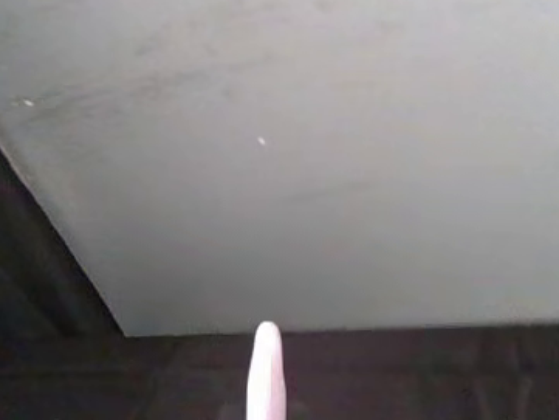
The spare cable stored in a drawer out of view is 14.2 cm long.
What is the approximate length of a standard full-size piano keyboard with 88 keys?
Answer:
A standard 88-key piano keyboard is approximately 1.2 metres long.
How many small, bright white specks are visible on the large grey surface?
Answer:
Two specks.
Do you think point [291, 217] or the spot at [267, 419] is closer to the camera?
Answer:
spot at [267, 419]
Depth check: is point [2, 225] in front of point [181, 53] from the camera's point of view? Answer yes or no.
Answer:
no
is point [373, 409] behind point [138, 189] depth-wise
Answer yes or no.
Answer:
no
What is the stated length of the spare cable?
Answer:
The spare cable is stated to be 14.2 cm long.
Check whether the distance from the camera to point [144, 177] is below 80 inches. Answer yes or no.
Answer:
yes
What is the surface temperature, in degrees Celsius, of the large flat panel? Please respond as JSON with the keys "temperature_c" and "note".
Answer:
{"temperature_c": null, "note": "The temperature cannot be determined from a photo."}
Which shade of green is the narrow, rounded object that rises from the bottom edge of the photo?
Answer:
It is not green; it is pale pinkish-white.
